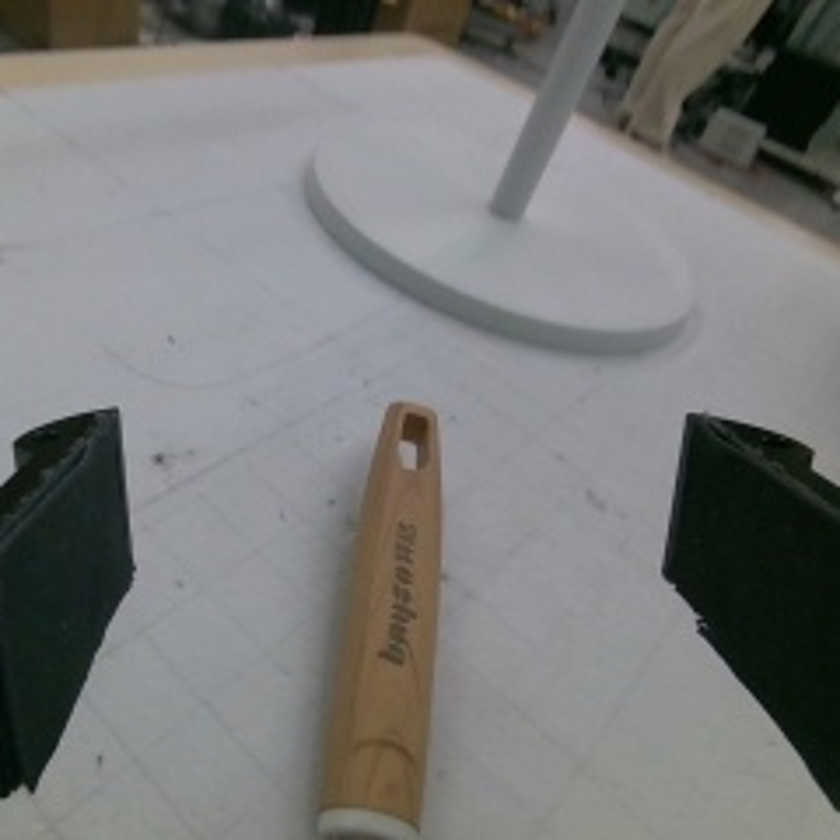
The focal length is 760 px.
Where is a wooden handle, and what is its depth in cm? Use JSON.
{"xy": [383, 666], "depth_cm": 16.8}
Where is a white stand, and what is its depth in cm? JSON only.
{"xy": [558, 274], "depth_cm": 35.7}
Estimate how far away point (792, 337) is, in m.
0.400
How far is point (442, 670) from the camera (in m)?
0.195
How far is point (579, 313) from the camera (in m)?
0.334
